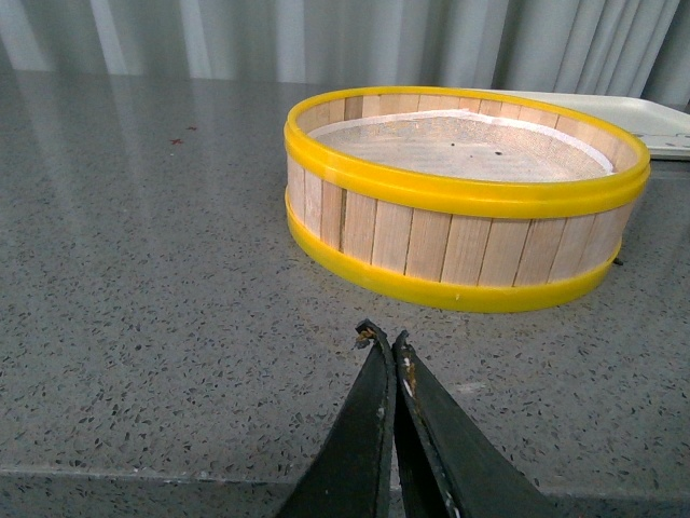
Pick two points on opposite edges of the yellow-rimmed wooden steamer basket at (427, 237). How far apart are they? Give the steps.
Real size ≈ 18.2 cm
Edge pixels: (288, 178), (626, 220)
Size in the image = √((626 - 288)² + (220 - 178)²) = 341 px
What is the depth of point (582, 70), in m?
0.697
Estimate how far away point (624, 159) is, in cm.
25.8
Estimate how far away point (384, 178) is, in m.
0.192
